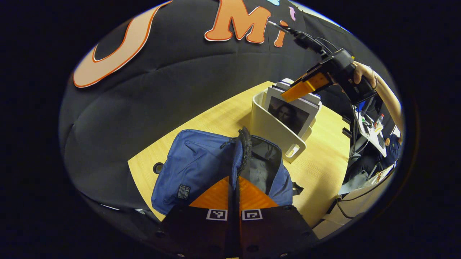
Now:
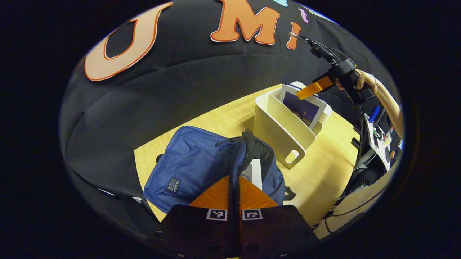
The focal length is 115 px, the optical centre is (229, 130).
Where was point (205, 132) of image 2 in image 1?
[207, 134]
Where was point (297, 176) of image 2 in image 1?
[300, 169]
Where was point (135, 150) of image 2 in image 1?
[129, 161]
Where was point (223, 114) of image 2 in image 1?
[216, 115]
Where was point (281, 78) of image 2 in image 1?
[268, 75]
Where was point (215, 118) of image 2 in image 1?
[208, 119]
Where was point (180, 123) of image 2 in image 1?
[173, 127]
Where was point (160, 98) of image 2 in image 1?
[151, 102]
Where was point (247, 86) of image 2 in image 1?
[237, 85]
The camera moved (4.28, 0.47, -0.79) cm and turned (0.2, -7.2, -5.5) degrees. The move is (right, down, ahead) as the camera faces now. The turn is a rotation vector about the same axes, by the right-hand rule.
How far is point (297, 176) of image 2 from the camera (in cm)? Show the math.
Same point in image 1: (300, 169)
Lens distortion: too large to triangulate
Estimated depth ≈ 32.5 cm
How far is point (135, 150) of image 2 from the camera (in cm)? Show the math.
Same point in image 1: (129, 161)
Lens distortion: too large to triangulate
Estimated depth ≈ 39.1 cm
